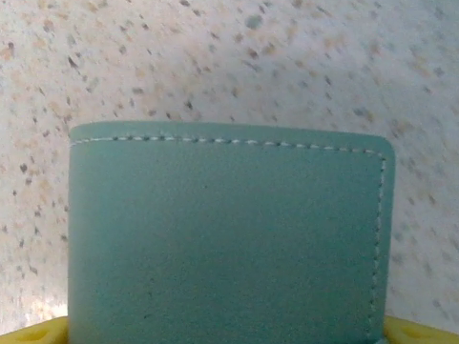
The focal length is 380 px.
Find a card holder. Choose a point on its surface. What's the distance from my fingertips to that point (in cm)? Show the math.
Where the fingertips would meet: pixel (222, 335), depth ≈ 9.3 cm
Card holder: pixel (225, 261), depth ≈ 6.6 cm
Forward = object depth - fingertip depth = 6.6 - 9.3 = -2.7 cm
Right of the fingertips ≈ 0.0 cm
Down from the fingertips ≈ -2.3 cm
Straight-line distance = √(forward² + right² + down²) = √((-2.7)² + 0.0² + (-2.3)²) = 3.5 cm
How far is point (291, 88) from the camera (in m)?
0.12
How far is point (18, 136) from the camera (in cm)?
12.0
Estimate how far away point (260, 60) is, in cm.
11.5
